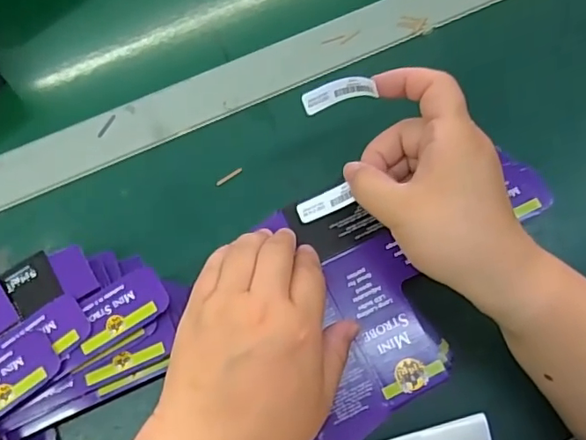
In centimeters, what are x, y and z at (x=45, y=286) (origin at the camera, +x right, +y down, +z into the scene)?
(-14.8, 4.0, 32.5)

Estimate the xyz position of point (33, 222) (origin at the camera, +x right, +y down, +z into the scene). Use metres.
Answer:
(-0.179, 0.002, 0.377)

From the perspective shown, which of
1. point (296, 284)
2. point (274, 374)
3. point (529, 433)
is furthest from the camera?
point (529, 433)

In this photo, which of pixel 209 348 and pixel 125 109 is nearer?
pixel 209 348

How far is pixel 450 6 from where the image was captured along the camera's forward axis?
0.43 metres

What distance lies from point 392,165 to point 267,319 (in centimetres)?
12.7

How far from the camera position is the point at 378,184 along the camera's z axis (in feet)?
0.97

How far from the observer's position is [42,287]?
326mm

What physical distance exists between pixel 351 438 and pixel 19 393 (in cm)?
18.8

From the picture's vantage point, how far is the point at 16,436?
1.046 ft

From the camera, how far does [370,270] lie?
0.34 meters

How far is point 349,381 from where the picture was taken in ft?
1.05

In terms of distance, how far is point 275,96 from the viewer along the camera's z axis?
404mm

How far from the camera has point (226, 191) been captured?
38.8cm

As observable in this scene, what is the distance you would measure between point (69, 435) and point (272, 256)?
0.17 m

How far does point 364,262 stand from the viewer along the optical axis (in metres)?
0.34

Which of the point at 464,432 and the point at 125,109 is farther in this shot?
the point at 125,109

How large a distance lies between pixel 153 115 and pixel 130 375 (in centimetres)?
18.7

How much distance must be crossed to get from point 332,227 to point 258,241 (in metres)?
0.06

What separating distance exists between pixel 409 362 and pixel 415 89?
0.16m

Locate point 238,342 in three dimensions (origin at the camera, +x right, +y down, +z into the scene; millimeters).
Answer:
(-27, 59, 263)

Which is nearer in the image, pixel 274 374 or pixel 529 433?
pixel 274 374

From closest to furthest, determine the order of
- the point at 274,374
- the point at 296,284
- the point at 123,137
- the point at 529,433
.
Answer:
the point at 274,374 → the point at 296,284 → the point at 529,433 → the point at 123,137
